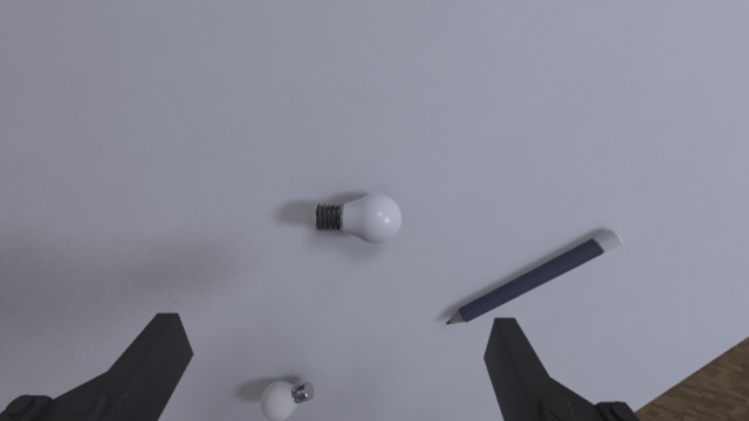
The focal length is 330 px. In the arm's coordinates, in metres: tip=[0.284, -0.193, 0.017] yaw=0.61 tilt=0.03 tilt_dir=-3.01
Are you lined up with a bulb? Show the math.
Bulb: pixel (361, 218)
Spot straight below the gripper: (357, 213)
Error right in the picture ≈ 0.003 m
Error up in the picture ≈ -0.001 m
Picture right, in the arm's axes = (cos(yaw), sin(yaw)) = (cos(0.61), sin(0.61)) = (0.820, 0.573)
Picture up, in the arm's axes = (-sin(yaw), cos(yaw)) = (-0.573, 0.820)
Move = error right × picture right + error up × picture up = 0.003 × (0.820, 0.573) + (-0.001) × (-0.573, 0.820) = (0.003, 0.001) m
Goal = tip + move = (0.284, -0.193) + (0.003, 0.001) = (0.287, -0.192) m
Length of the move = √(0.003² + 0.001²) = 0.003 m
Lined up (within 0.02 m)? 0.003 < 0.02, so yes
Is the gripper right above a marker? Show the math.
Marker: pixel (538, 276)
Spot straight below the gripper: (357, 213)
Error right in the picture ≈ 0.120 m
Error up in the picture ≈ -0.050 m
Picture right, in the arm's axes = (cos(yaw), sin(yaw)) = (cos(0.61), sin(0.61)) = (0.820, 0.573)
Picture up, in the arm's axes = (-sin(yaw), cos(yaw)) = (-0.573, 0.820)
Move = error right × picture right + error up × picture up = 0.120 × (0.820, 0.573) + (-0.050) × (-0.573, 0.820) = (0.127, 0.028) m
Goal = tip + move = (0.284, -0.193) + (0.127, 0.028) = (0.411, -0.165) m
Length of the move = √(0.127² + 0.028²) = 0.130 m
Lined up (within 0.02 m)? 0.130 ≥ 0.02, so no
